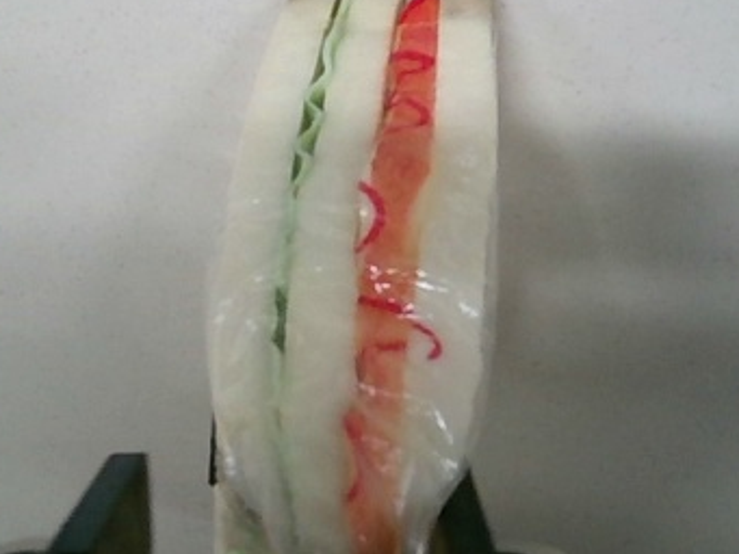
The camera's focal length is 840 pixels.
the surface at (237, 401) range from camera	136 mm
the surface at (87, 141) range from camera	210 mm
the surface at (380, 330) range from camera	136 mm
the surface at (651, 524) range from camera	221 mm
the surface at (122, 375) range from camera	231 mm
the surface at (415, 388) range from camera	134 mm
